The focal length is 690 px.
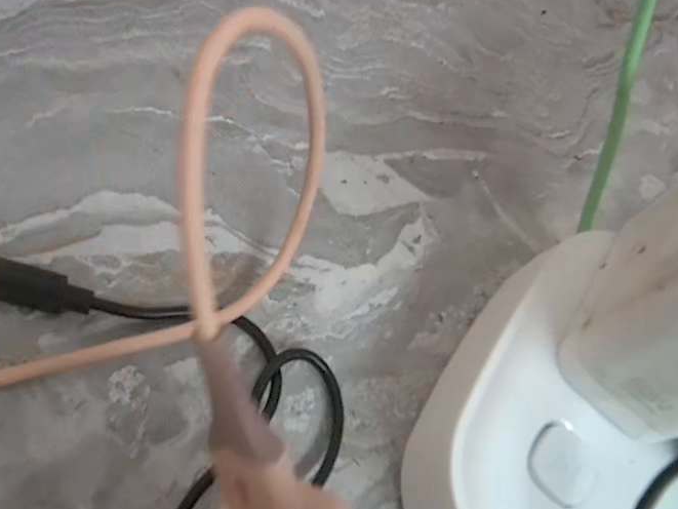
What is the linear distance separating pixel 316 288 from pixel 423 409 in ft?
0.14

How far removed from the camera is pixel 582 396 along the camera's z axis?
170 mm

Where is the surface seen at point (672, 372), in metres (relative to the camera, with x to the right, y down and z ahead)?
(0.067, 0.023, 0.146)

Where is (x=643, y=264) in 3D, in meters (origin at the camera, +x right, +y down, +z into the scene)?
(0.066, 0.002, 0.157)

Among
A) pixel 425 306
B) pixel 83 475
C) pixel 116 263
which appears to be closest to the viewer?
pixel 83 475

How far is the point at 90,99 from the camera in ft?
0.61

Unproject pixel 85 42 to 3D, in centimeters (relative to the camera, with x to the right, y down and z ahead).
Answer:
(-7.2, -5.6, 19.2)

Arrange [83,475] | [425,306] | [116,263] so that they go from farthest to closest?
[425,306] > [116,263] > [83,475]

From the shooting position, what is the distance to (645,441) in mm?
171

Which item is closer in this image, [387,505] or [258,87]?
[387,505]

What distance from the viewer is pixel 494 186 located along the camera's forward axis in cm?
22.5

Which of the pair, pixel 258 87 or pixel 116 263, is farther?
pixel 258 87

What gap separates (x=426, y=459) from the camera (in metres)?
0.16

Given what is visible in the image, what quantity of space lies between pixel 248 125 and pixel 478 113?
79 mm

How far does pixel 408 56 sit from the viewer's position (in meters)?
0.23

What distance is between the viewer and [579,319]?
0.562 feet

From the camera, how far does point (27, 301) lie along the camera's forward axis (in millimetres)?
159

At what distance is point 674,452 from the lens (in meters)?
0.17

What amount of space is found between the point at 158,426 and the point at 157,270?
1.47 inches

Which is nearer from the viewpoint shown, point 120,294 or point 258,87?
point 120,294

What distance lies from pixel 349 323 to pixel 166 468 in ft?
0.20

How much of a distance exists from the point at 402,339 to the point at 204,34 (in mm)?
103

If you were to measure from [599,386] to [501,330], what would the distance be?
0.03m
